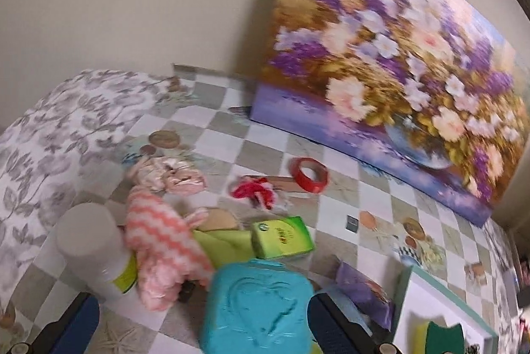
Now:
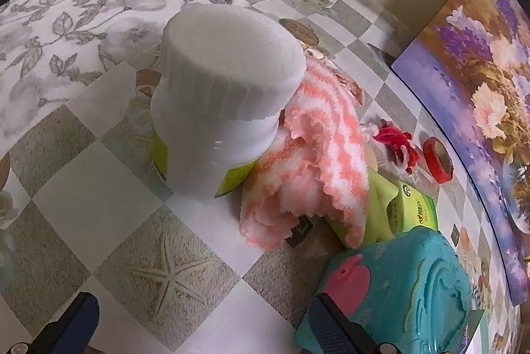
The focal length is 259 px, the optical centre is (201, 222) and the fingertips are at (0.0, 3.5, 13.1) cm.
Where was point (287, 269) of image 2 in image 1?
[185, 317]
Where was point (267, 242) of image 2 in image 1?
[166, 306]
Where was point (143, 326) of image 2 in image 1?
out of view
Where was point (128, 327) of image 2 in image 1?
out of view
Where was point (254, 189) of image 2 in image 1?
[139, 282]
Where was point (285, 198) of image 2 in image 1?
[161, 278]
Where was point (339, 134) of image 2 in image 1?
[164, 235]
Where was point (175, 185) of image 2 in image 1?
[103, 294]
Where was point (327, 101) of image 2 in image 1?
[142, 226]
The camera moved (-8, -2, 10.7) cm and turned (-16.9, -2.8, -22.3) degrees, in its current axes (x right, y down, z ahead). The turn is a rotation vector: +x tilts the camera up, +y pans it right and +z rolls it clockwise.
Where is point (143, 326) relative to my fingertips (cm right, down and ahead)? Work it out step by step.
In image 1: out of view, so can't triangulate
Estimated depth ≈ 13.9 cm
Right of the camera ≈ -3.4 cm
Down from the camera ≈ 6.0 cm
Offset = (right, down, depth) − fingertips = (-3.4, 6.0, 13.9) − (0.0, 3.5, 13.1) = (-3.4, 2.5, 0.8) cm
If I closed now, would that point be between the fingertips? no
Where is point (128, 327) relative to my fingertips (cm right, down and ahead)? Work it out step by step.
In image 1: out of view, so can't triangulate
Estimated depth ≈ 13.7 cm
Right of the camera ≈ -4.2 cm
Down from the camera ≈ 6.1 cm
Offset = (right, down, depth) − fingertips = (-4.2, 6.1, 13.7) − (0.0, 3.5, 13.1) = (-4.2, 2.6, 0.6) cm
If I closed now, would that point be between the fingertips? no
